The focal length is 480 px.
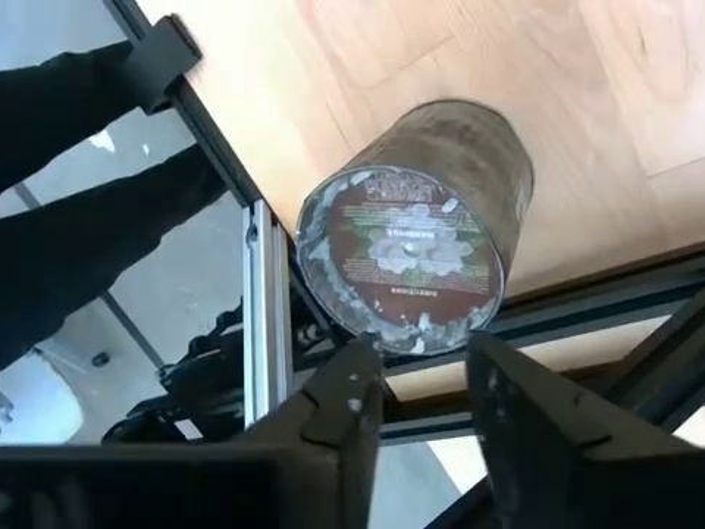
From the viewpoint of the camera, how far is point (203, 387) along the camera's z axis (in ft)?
1.330

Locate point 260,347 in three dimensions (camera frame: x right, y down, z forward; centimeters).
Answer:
(-5.0, 4.6, 26.3)

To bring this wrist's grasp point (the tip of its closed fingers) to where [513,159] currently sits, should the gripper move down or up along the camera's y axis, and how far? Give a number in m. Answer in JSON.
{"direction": "up", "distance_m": 0.062}

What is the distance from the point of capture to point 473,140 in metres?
0.173

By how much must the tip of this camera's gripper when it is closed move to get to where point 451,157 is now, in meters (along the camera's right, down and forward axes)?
(0.017, -0.054, 0.047)

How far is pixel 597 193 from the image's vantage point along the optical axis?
20.4cm

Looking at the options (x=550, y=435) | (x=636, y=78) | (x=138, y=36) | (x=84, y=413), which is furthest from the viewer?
(x=84, y=413)

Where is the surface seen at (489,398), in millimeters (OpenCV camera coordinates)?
(25, 24, 84)

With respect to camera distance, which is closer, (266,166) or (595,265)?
(595,265)

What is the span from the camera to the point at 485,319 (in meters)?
0.158

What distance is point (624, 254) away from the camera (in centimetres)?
21.2

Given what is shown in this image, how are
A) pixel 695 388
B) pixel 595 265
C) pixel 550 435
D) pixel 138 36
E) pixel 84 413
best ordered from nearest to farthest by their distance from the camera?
pixel 550 435, pixel 695 388, pixel 595 265, pixel 138 36, pixel 84 413

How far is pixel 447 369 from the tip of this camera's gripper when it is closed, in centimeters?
18.3

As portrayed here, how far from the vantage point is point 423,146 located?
159 mm

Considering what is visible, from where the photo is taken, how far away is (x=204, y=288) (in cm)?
147.0

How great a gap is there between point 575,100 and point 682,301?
9.6cm

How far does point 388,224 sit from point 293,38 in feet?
0.417

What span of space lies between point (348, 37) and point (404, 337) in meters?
0.139

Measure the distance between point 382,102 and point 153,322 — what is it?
1619 millimetres

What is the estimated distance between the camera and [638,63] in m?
0.175

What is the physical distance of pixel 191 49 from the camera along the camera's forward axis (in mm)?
252

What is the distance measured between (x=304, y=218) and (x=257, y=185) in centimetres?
12.6

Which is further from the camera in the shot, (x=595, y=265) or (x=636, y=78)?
(x=595, y=265)

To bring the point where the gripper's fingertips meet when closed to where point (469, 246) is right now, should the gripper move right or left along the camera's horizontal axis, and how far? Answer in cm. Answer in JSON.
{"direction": "right", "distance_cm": 2.1}

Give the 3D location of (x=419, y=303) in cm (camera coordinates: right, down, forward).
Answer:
(2.4, 1.4, 16.5)

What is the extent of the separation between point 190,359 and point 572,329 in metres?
0.340
